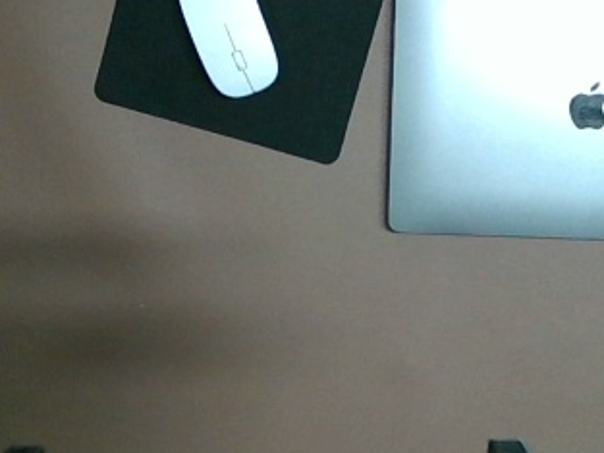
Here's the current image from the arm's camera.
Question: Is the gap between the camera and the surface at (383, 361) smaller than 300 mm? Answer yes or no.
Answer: no

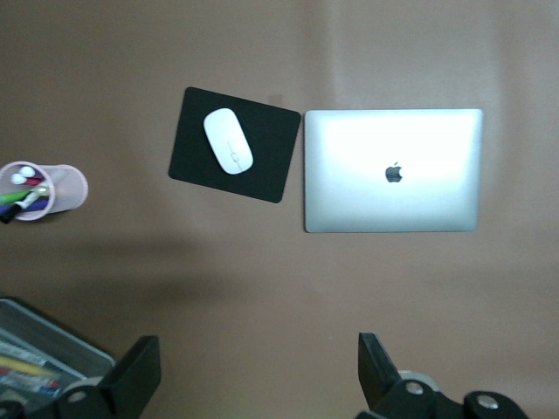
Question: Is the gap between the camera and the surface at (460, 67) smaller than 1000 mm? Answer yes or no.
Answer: yes

